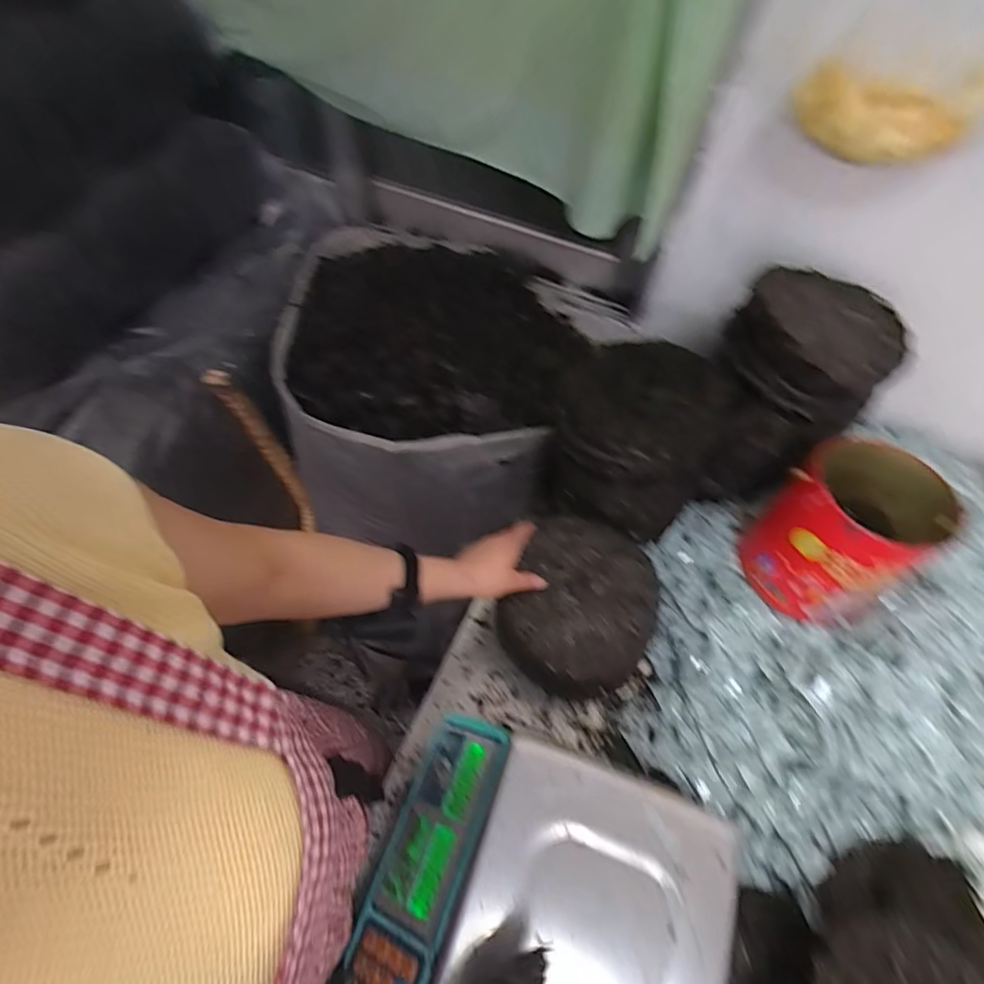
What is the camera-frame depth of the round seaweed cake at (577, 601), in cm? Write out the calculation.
Edges: (619, 532), (540, 686)
Real size across the line of sight ~ 21.6 cm
Size in the image = sqrt((619 - 540)**2 + (686 - 532)**2) = 173 px
Focal length ~ 520 px
Distance from the camera = focal length * real size / size in the image = 520 * 21.6 / 173 = 64.9 cm
